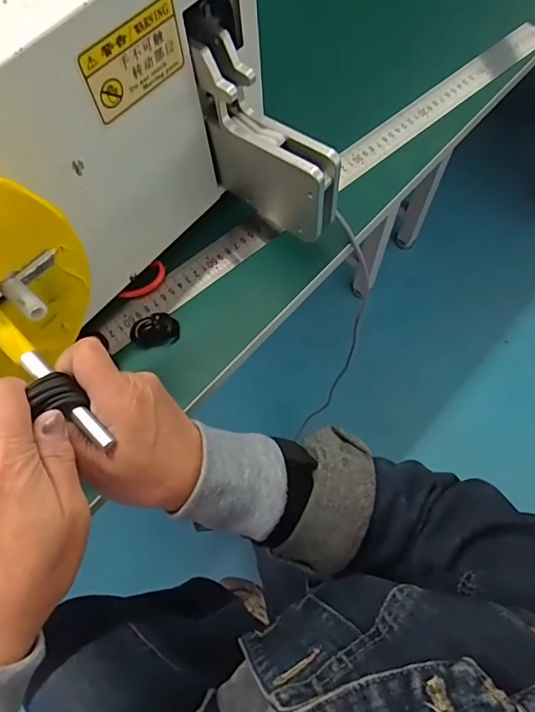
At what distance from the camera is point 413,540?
308 millimetres

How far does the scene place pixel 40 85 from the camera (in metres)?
0.269

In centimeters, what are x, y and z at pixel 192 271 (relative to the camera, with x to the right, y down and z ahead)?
(-7.4, -8.4, 46.1)

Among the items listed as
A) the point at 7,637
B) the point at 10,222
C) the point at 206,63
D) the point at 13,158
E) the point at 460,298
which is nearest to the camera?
the point at 7,637

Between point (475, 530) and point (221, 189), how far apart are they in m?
0.378

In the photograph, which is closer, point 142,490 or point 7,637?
point 7,637

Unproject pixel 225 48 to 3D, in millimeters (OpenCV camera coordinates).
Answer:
(-31, -228, 345)

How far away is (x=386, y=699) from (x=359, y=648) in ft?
0.190

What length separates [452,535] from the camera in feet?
0.926

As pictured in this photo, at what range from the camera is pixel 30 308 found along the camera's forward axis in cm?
26.4

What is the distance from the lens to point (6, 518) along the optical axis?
0.637 ft

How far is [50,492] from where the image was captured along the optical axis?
0.206 m

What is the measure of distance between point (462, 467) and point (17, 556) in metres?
1.503

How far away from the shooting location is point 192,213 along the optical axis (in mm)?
467

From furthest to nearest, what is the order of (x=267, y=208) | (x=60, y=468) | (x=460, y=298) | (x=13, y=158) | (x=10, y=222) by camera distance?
(x=460, y=298), (x=267, y=208), (x=13, y=158), (x=10, y=222), (x=60, y=468)

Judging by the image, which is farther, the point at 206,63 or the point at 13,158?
the point at 206,63

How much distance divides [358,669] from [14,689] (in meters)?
0.152

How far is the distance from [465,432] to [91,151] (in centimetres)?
135.4

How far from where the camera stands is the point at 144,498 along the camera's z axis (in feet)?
0.838

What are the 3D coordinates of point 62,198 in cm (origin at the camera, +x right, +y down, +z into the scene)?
(-14.5, -11.2, 32.9)

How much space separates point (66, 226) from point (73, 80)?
0.291 ft

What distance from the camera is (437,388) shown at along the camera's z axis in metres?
1.421
